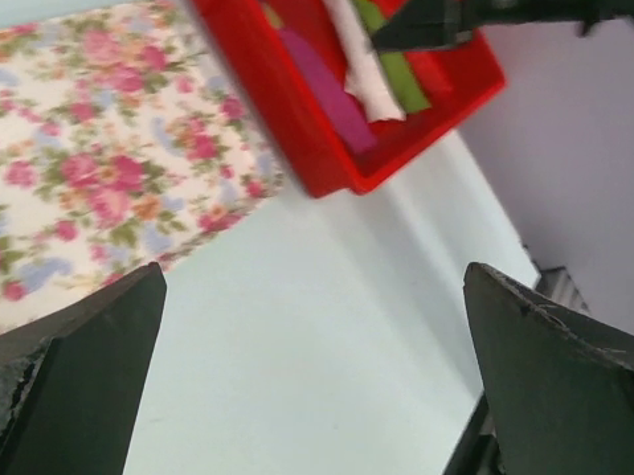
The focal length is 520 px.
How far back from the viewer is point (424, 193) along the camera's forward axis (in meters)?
0.680

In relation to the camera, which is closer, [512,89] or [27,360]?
[27,360]

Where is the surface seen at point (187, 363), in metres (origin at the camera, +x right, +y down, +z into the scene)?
(-0.101, 0.097, 0.405)

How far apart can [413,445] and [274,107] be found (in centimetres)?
37.2

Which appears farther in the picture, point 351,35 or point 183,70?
point 351,35

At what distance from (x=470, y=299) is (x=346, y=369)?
0.380m

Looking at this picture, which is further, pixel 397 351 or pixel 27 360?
pixel 397 351

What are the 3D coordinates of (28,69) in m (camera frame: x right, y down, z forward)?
(-0.219, -0.127, 0.384)

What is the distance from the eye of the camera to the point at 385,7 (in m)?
0.715

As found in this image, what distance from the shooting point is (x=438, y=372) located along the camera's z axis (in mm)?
598

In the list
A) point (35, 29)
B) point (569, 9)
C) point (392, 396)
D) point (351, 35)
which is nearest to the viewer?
point (35, 29)

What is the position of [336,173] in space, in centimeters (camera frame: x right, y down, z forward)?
(1.9, -6.1, 49.1)

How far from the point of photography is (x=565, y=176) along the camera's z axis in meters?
0.807

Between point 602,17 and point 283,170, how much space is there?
1.039ft

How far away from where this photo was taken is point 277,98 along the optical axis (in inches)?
19.59

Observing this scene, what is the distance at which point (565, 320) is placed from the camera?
10.0 cm

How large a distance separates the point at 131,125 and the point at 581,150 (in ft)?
2.164

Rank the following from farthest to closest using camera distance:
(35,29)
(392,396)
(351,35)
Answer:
(351,35)
(392,396)
(35,29)

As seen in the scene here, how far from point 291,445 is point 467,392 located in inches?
10.54

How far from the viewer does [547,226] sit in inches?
33.98

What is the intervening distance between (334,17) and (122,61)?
0.305 m

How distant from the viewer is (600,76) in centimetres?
71.4

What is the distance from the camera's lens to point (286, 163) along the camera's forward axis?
53.0 cm
